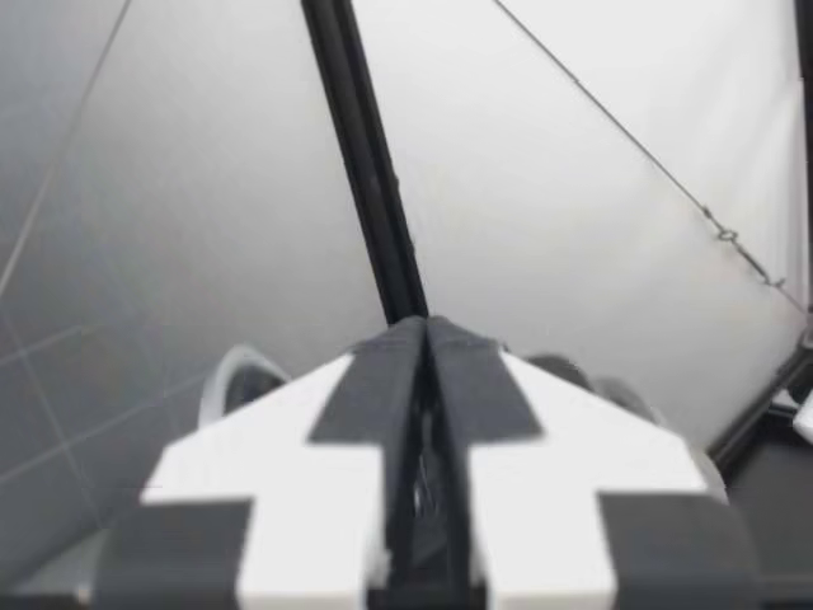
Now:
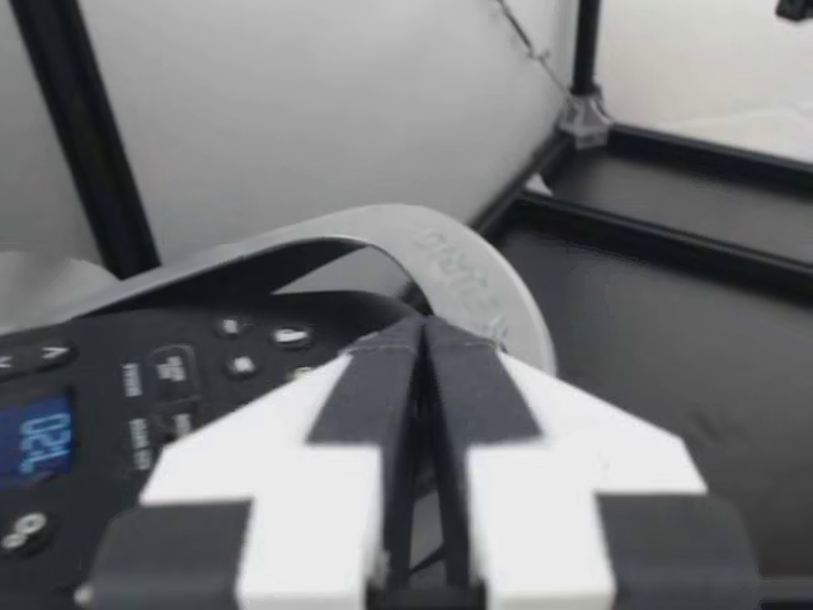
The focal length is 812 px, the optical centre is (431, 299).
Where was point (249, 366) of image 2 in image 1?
hidden
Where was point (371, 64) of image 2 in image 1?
[625, 302]
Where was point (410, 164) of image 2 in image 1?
[663, 383]
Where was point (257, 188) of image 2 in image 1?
hidden
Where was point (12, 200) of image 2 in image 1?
hidden
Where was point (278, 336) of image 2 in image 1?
hidden
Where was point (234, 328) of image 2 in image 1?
hidden
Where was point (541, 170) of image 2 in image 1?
[788, 386]
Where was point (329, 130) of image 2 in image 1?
[592, 357]
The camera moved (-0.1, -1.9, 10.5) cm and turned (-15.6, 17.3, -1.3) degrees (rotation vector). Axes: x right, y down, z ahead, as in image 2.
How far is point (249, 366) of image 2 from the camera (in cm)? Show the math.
Same point in image 1: hidden, so can't triangulate
Depth ≈ 19.0 cm
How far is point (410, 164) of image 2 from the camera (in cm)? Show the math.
Same point in image 1: (663, 383)
Lens distortion: small
Without the rotation = (663, 383) rotated by (15.6, -17.3, 1.3) degrees = (412, 162)
Shift in x = 412 - 410 = 2 px, too small to triangulate
Depth ≈ 55.9 cm
